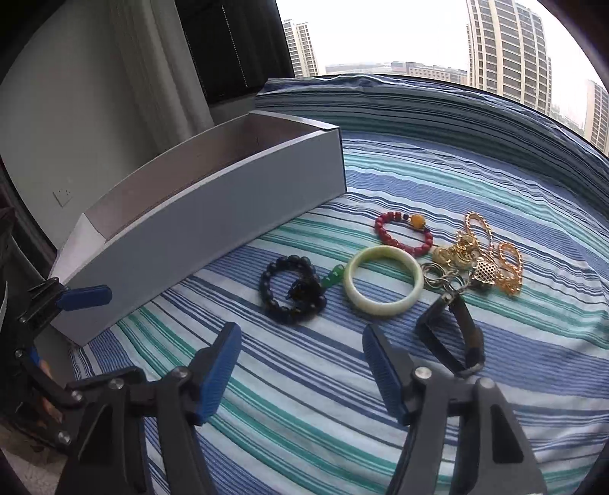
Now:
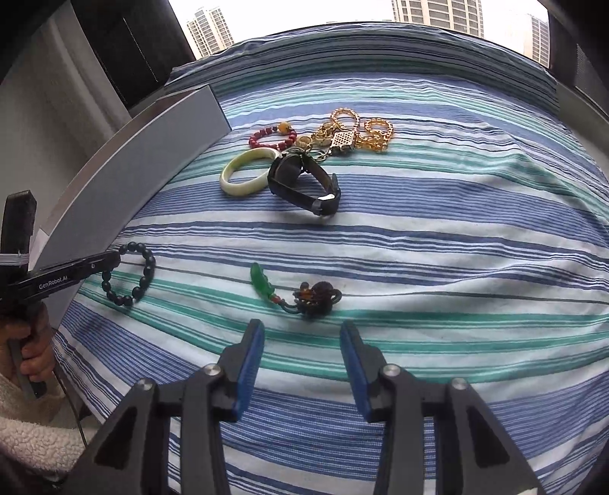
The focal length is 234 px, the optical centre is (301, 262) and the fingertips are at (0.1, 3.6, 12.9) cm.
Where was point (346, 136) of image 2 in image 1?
[490, 270]
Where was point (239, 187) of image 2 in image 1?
[375, 307]
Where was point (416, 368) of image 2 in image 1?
out of view
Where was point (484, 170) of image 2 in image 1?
[579, 331]
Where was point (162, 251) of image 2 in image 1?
[254, 350]
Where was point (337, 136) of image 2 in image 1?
[480, 265]
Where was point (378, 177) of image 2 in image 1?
[508, 333]
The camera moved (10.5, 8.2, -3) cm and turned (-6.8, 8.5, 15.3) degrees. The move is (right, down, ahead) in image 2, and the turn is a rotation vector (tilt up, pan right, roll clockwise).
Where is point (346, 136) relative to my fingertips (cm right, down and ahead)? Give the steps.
In image 1: (490, 270)
Lens distortion: too large to triangulate
Depth by eye ≈ 23.6 cm
Right of the camera ≈ 5.1 cm
Down from the camera ≈ -14.4 cm
From the fingertips = (right, down, depth) - fingertips = (5.1, -14.4, 23.6) - (0.1, 3.6, 12.9) = (5.0, -18.0, 10.7) cm
Is that point where the fingertips would close? no
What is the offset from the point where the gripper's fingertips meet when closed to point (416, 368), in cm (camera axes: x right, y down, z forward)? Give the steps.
In image 1: out of view, so can't triangulate
Depth by eye ≈ 12.3 cm
Right of the camera ≈ 7.1 cm
Down from the camera ≈ 6.6 cm
From the fingertips = (right, down, depth) - fingertips = (7.1, 6.6, 12.3) - (0.1, 3.6, 12.9) = (7.0, 3.0, -0.6) cm
Is that point where the fingertips would close? no
